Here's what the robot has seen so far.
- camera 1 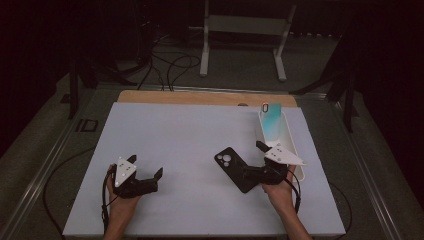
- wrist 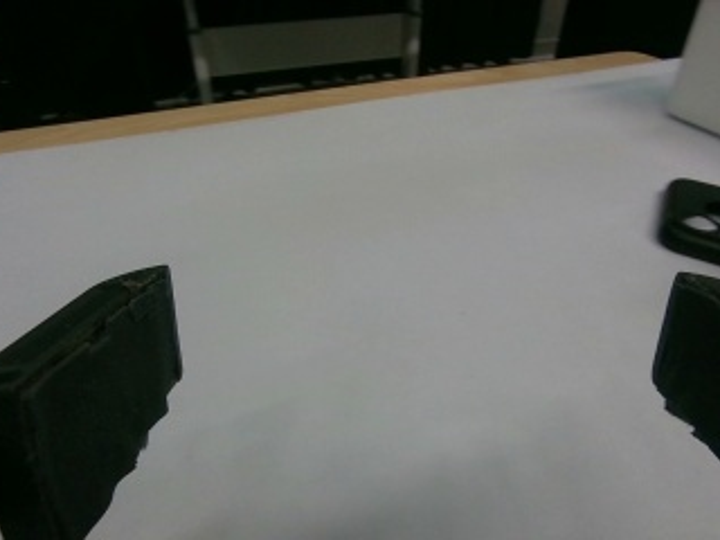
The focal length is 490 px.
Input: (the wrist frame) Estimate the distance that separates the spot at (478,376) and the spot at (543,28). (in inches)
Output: About 109.2 inches.
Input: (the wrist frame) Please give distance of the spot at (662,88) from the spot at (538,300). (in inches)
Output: About 14.6 inches.
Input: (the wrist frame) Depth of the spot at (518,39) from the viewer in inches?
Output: About 97.6 inches.
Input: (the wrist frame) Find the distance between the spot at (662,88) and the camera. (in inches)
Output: About 18.3 inches.
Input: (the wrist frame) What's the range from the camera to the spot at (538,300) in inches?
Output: About 8.9 inches.
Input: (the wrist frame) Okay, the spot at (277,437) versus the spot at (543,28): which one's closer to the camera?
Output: The spot at (277,437).
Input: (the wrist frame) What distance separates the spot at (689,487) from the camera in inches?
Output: About 6.2 inches.
